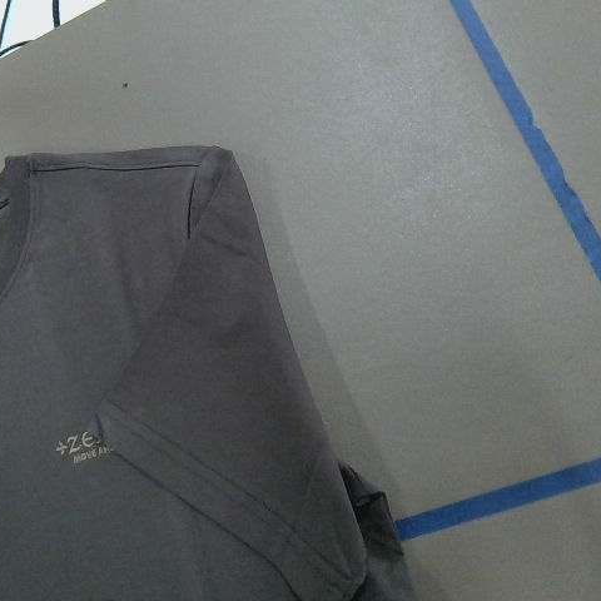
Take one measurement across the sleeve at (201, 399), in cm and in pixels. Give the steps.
Actual span ≈ 12.9 cm
Opposite edges: (96, 434), (299, 367)
Span in pixels = √((299 - 96)² + (434 - 367)²) = 214 px
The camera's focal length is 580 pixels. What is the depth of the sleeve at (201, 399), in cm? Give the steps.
Depth = focal length × actual span / span in pixels = 580 × 12.9 / 214 = 35.0 cm
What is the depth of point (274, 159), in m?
0.360
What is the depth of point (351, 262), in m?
0.329
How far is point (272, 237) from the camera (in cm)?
34.9
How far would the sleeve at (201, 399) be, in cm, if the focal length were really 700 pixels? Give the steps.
Depth = focal length × actual span / span in pixels = 700 × 12.9 / 214 = 42.2 cm
